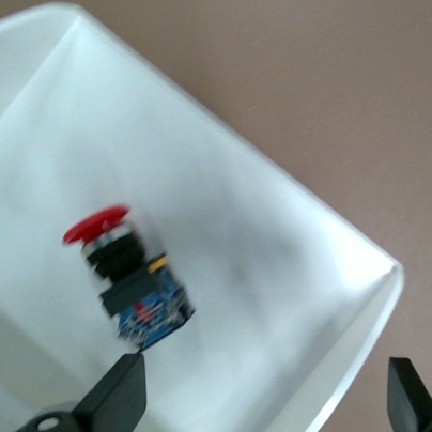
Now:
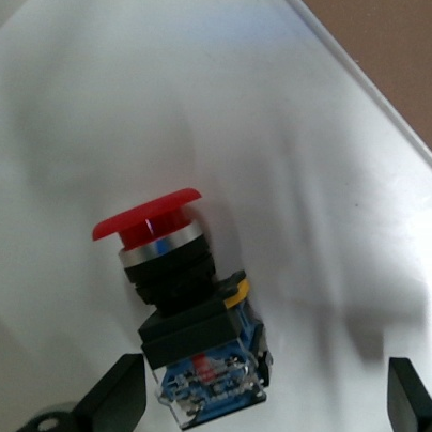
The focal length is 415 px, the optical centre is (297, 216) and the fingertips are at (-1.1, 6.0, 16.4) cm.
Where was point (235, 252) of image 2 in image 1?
[159, 242]
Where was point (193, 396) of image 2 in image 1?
[138, 331]
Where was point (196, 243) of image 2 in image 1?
[128, 236]
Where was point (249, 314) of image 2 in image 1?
[172, 278]
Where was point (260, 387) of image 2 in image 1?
[180, 317]
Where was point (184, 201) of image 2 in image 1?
[118, 213]
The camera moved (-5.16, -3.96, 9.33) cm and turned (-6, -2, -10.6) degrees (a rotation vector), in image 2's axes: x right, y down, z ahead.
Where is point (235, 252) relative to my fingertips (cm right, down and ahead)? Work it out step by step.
In image 1: (159, 242)
Lens distortion: small
With the camera's turn undone = (159, 242) rotated by (6, 2, 10.6) degrees = (176, 174)
Parallax in y = 174 - 252 = -78 px
Pixels from centre = 174 - 216 = -42 px
Depth = (focal length * move down - pixels from centre * move ahead) / parallax = (415 * (-3.96) - (-42) * 9.33) / (-78) = (-1643.4 - (-391.86)) / (-78) = -1251.54 / (-78) = 16.0 cm
Right of the camera = (x - centre x) * depth / focal length = (235 - 297) * 16.0 / 415 = -2.4 cm
Down from the camera = (y - centre y) * depth / focal length = (252 - 216) * 16.0 / 415 = 1.4 cm
Offset = (right, down, depth) - fingertips = (-2.4, 1.4, 16.0) - (-1.1, 6.0, 16.4) = (-1.3, -4.6, -0.4) cm
Is that point where the fingertips would close? no
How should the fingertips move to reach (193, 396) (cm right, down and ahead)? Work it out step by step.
In image 1: (138, 331)
Lens distortion: small
With the camera's turn undone = (138, 331) rotated by (6, 2, 10.6) degrees = (143, 256)
Parallax in y = 256 - 396 = -140 px
Pixels from centre = 256 - 216 = 40 px
Depth = (focal length * move down - pixels from centre * move ahead) / parallax = (415 * (-3.96) - 40 * 9.33) / (-140) = (-1643.4 - 373.2) / (-140) = -2016.6 / (-140) = 14.4 cm
Right of the camera = (x - centre x) * depth / focal length = (193 - 297) * 14.4 / 415 = -3.6 cm
Down from the camera = (y - centre y) * depth / focal length = (396 - 216) * 14.4 / 415 = 6.2 cm
Offset = (right, down, depth) - fingertips = (-3.6, 6.2, 14.4) - (-1.1, 6.0, 16.4) = (-2.5, 0.2, -2.0) cm
Is that point where the fingertips would close? maybe
